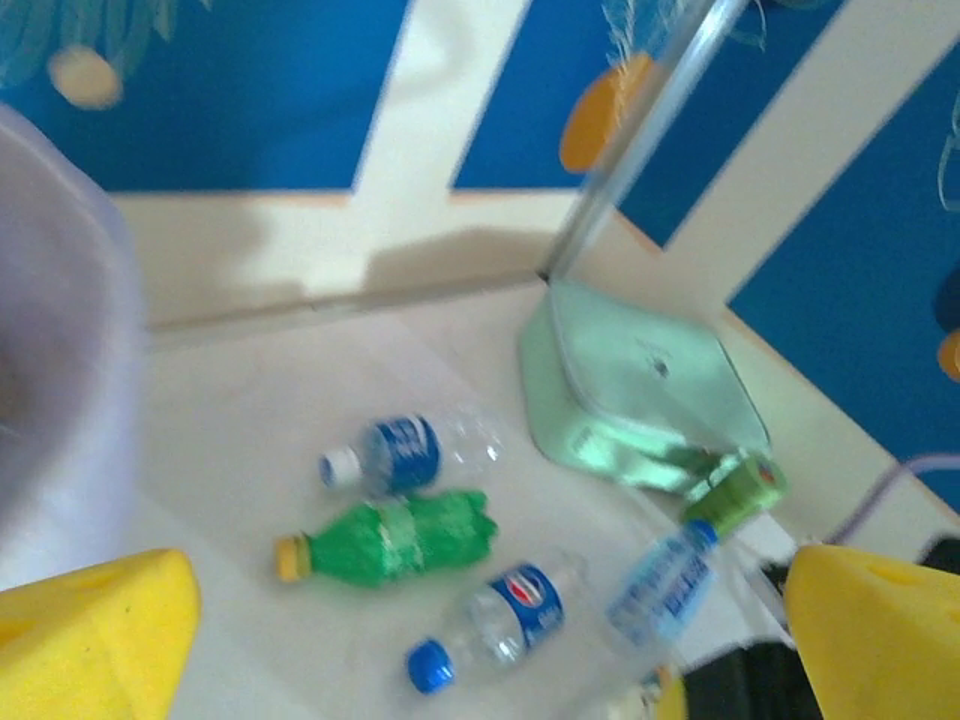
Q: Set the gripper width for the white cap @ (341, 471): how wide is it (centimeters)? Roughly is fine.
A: 3 cm
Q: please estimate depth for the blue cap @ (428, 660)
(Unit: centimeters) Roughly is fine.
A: 38 cm
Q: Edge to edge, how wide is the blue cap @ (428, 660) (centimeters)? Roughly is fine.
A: 3 cm
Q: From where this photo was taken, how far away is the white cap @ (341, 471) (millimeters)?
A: 453 mm
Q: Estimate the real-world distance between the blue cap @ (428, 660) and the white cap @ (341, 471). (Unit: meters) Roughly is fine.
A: 0.15 m
